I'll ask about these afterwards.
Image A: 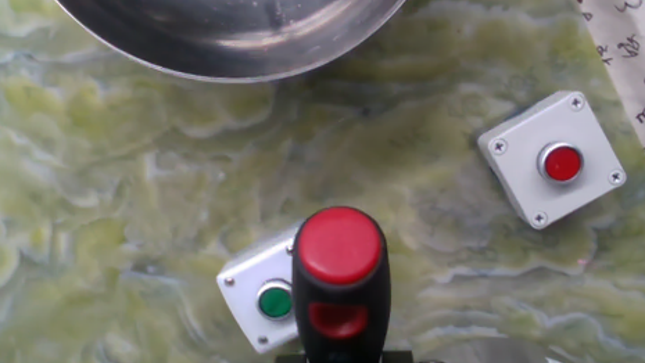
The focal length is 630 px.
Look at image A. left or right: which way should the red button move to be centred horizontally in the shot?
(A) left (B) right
A
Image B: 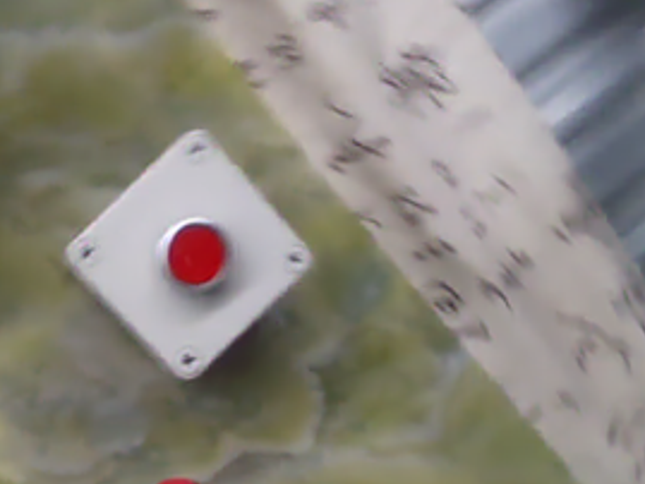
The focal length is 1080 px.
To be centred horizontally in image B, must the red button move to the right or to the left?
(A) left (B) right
B
